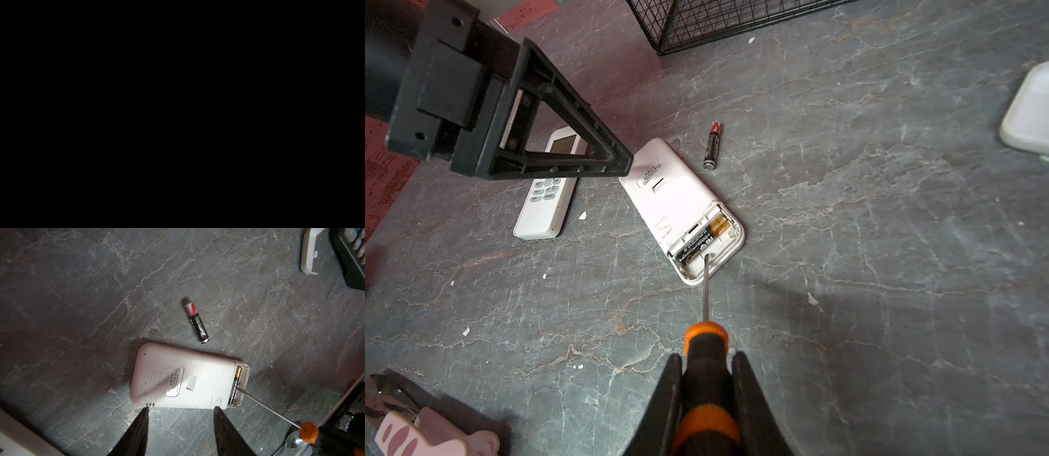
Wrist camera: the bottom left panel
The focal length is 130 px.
Operator: Distance between end-effector fingertips and the loose battery located at (196, 321)?
Robot: 79 millimetres
